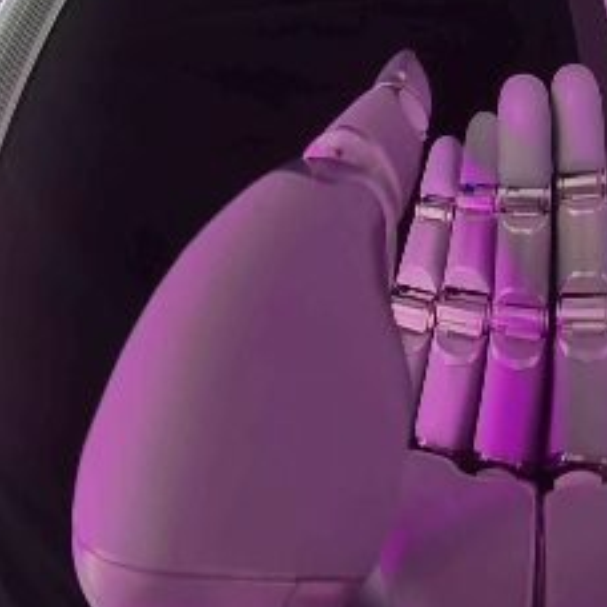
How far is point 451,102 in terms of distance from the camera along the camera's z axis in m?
0.661

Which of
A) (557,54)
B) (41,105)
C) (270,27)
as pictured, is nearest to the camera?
(557,54)

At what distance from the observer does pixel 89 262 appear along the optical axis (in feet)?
2.944

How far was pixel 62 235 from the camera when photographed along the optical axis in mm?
946

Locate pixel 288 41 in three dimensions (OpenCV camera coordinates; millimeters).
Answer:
(-45, -508, 793)

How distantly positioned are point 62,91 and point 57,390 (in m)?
0.825

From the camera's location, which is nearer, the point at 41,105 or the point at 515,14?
the point at 515,14

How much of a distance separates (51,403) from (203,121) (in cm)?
74.9

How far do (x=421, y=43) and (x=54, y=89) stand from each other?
4.196 ft

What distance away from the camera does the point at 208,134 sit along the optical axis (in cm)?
82.4

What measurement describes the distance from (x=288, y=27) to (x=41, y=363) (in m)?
1.009

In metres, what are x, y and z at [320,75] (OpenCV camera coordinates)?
(0.033, -0.410, 0.753)

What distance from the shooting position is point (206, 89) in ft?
2.785

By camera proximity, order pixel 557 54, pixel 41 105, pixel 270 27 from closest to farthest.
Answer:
pixel 557 54 < pixel 270 27 < pixel 41 105

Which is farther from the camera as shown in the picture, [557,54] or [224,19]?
[224,19]

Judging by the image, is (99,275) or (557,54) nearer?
(557,54)

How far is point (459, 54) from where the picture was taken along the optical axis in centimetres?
66.4

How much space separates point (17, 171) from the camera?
1.054 m

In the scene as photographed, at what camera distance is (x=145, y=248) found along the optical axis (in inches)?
33.16

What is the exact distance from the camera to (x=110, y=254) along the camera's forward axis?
0.877 metres

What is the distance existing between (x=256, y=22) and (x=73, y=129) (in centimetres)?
67.1

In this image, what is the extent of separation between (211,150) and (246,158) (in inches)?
3.92

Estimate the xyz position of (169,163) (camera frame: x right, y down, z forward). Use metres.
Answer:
(-0.341, -0.269, 0.852)
